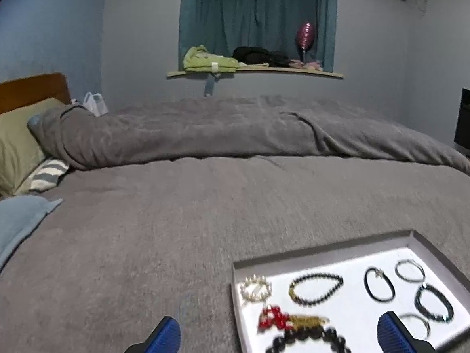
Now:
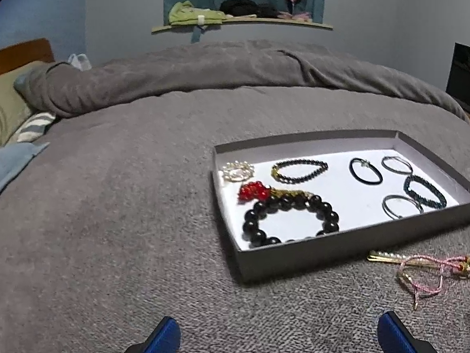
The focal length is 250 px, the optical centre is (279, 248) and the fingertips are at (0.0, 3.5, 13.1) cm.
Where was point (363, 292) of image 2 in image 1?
out of view
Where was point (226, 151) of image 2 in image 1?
[244, 266]
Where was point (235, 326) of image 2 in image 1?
out of view
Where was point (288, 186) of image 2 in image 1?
[305, 309]
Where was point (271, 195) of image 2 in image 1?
[289, 329]
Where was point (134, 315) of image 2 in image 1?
out of view
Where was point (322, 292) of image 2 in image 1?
out of view
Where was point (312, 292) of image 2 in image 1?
out of view
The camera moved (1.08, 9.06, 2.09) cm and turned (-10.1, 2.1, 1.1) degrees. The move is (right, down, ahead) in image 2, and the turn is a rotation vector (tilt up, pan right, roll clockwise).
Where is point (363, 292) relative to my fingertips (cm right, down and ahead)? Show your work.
Same point in image 1: out of view, so can't triangulate
Estimated depth ≈ 17.2 cm
Right of the camera ≈ 6.0 cm
Down from the camera ≈ 3.2 cm
From the fingertips = (right, down, depth) - fingertips = (6.0, 3.2, 17.2) - (0.0, 3.5, 13.1) = (6.0, -0.3, 4.1) cm
Between the fingers? no
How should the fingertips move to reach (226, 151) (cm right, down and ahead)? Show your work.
Same point in image 1: (244, 266)
Lens distortion: too large to triangulate
Estimated depth ≈ 29.2 cm
Right of the camera ≈ -6.7 cm
Down from the camera ≈ -12.2 cm
From the fingertips = (right, down, depth) - fingertips = (-6.7, -12.2, 29.2) - (0.0, 3.5, 13.1) = (-6.7, -15.7, 16.1) cm
Between the fingers? no
